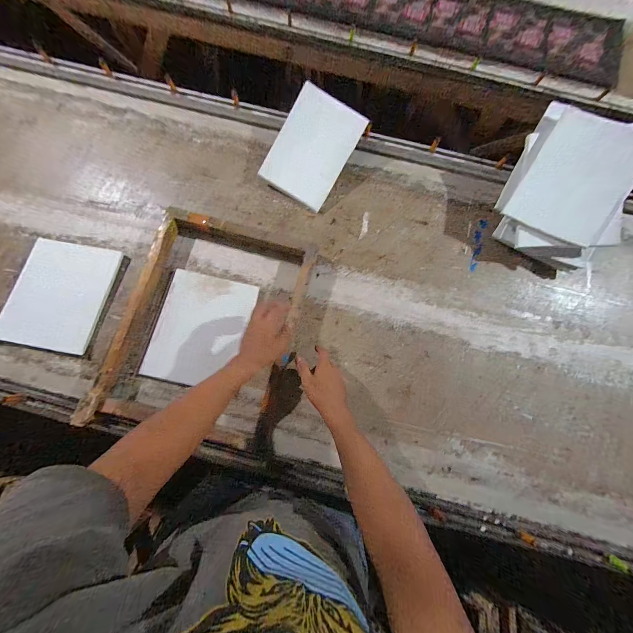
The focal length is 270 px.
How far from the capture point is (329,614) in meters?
0.260

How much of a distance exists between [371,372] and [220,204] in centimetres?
60.1

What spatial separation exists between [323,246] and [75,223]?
645mm

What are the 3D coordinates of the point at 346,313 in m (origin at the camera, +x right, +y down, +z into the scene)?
(0.078, -0.007, 0.682)

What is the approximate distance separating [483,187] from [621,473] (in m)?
0.753

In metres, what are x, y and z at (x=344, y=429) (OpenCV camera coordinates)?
(0.049, 0.198, 0.466)

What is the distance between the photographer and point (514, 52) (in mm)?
883

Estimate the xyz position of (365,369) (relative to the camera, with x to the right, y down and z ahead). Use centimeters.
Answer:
(12.0, 13.0, 65.5)

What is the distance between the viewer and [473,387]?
2.115 ft

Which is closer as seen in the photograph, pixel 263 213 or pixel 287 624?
pixel 287 624

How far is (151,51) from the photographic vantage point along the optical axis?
3.276 feet

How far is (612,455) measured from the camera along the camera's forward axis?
23.65 inches

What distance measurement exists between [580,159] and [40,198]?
133.2cm

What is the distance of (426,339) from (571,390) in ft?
1.178

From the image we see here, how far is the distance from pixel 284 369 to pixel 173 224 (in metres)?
0.457

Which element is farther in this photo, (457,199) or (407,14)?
(407,14)

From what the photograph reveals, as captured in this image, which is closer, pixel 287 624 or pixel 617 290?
pixel 287 624

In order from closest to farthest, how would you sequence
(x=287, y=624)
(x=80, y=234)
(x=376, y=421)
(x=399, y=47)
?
1. (x=287, y=624)
2. (x=376, y=421)
3. (x=80, y=234)
4. (x=399, y=47)

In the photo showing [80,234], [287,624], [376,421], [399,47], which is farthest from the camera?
[399,47]

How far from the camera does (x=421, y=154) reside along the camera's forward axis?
74.1 centimetres

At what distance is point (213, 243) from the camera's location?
69.9 cm

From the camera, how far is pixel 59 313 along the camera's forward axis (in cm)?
64.7

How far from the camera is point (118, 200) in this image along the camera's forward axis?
0.718 meters
